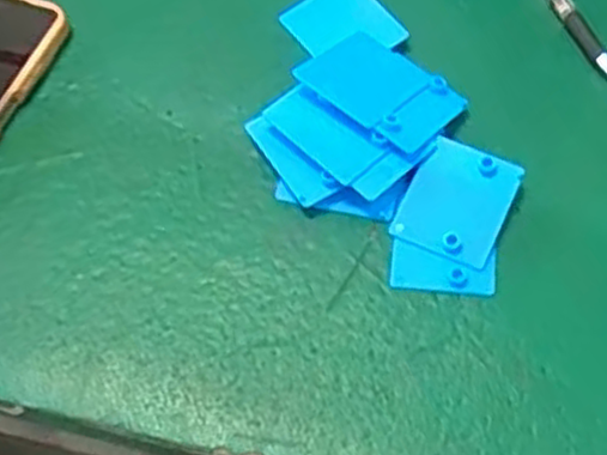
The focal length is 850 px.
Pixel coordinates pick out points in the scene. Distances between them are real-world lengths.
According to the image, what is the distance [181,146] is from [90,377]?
131 millimetres

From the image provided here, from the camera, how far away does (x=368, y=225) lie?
17.28 inches

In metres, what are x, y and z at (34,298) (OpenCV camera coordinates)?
(-0.125, 0.034, 0.426)

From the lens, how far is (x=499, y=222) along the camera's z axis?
429mm

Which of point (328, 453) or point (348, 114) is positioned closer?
point (328, 453)

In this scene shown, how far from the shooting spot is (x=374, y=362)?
40.3 cm

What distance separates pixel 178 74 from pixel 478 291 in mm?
207

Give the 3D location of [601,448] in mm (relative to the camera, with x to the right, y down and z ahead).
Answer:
(136, 101, 374)

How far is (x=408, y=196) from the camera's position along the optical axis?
436mm

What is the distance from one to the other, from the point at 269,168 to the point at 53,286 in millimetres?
121

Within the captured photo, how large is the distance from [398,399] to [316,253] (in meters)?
0.09

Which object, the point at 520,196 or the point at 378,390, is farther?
the point at 520,196

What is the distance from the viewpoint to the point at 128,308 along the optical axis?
0.42 meters

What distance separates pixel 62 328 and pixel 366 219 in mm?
153

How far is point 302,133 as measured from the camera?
45.1cm

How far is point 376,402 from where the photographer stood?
393 millimetres

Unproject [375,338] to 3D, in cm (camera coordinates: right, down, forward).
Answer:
(3.5, 5.3, 40.9)

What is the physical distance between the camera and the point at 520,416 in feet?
1.26

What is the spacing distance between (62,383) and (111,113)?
15.1 cm

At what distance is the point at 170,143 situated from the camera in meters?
0.47

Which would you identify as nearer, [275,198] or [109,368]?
[109,368]
